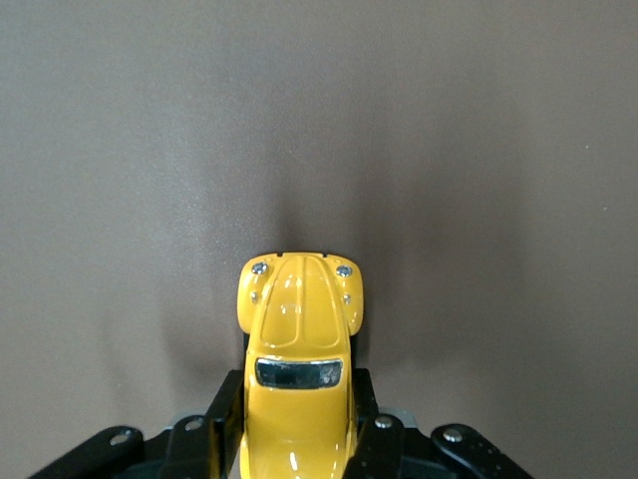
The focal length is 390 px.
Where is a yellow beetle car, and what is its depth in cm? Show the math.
Location: (300, 299)
Opposite edges: (245, 365), (352, 365)
Span in pixels = 352 − 245 = 107 px
True span ≈ 3.6 cm
Depth = focal length × true span ÷ span in pixels = 390 × 3.6 ÷ 107 = 13.1 cm
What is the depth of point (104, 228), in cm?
15.3
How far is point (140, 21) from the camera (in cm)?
14.6
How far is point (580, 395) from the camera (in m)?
0.17
